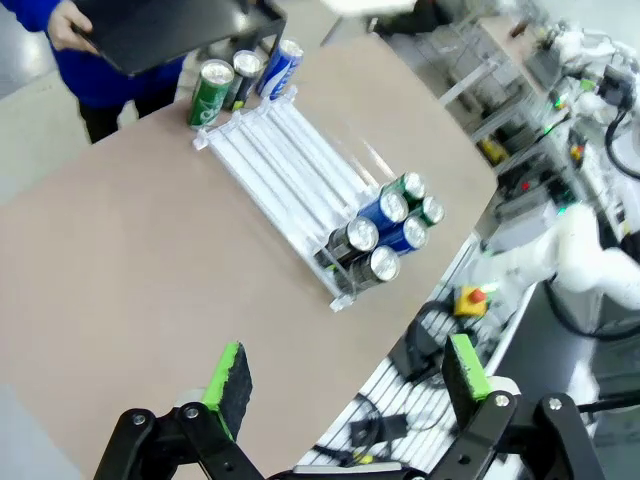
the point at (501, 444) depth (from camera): 9 centimetres
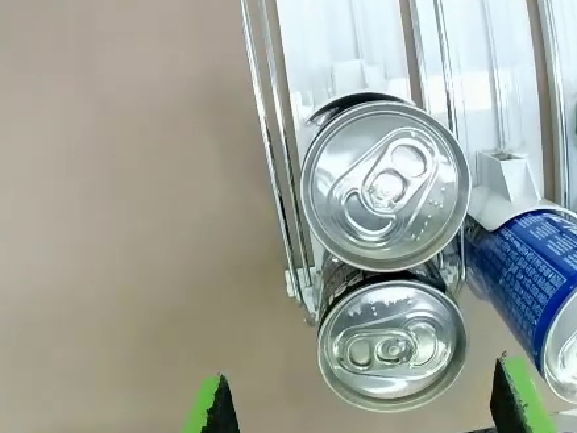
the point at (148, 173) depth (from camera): 27 centimetres
